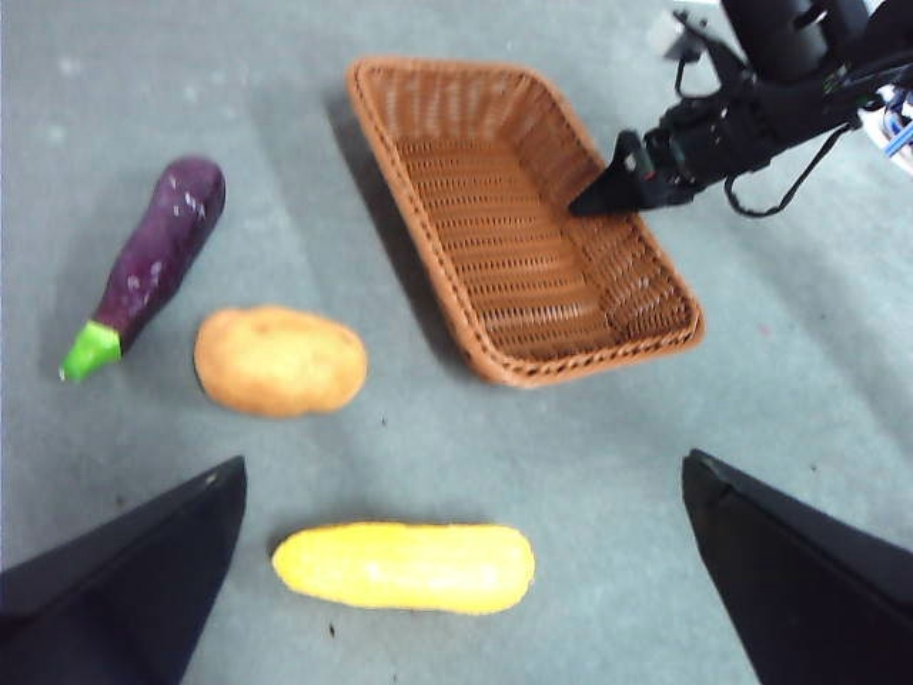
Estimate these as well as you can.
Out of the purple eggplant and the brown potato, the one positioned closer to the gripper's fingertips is the brown potato.
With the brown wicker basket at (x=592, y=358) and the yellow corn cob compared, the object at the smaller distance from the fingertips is the yellow corn cob.
